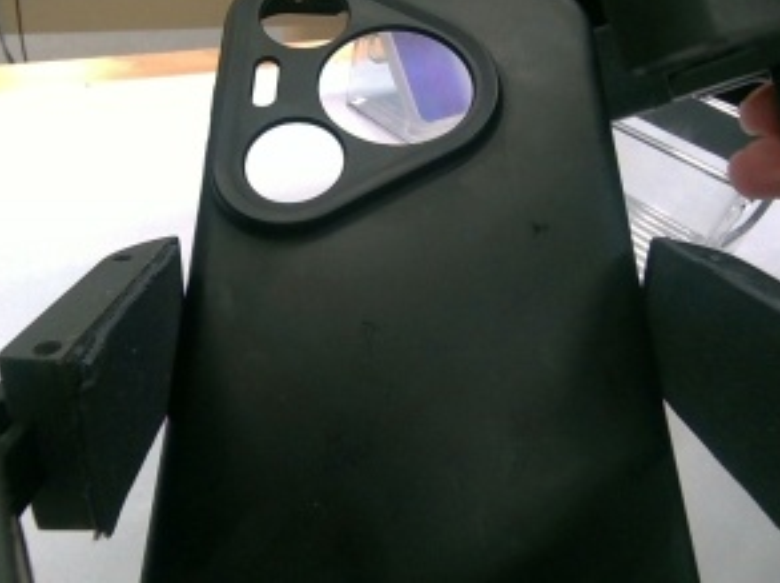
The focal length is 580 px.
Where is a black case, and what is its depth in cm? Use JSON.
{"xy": [419, 437], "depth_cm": 7.6}
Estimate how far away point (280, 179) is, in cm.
32.4
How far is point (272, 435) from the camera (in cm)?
7.7
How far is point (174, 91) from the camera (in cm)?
39.2
